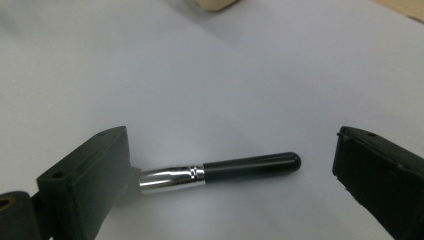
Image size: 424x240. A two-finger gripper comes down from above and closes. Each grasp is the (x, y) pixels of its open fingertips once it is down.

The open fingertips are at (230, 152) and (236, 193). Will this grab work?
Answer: Yes

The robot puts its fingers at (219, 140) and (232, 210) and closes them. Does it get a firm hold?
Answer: Yes

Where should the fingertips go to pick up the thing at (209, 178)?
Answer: [[218, 152], [225, 197]]

